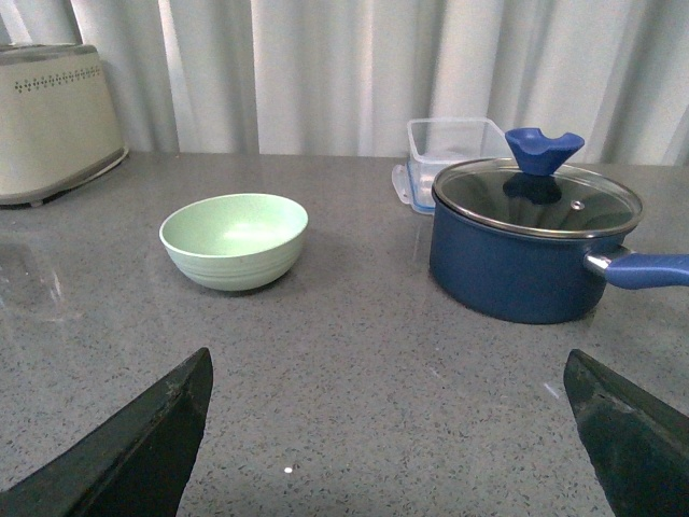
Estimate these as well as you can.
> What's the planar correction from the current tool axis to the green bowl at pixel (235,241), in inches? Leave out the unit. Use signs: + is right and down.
-5, 5
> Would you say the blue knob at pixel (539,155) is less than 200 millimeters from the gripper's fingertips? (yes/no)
No.
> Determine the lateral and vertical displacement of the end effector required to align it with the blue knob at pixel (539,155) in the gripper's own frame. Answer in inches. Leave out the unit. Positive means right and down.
6, 1
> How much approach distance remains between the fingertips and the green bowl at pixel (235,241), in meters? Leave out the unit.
0.32
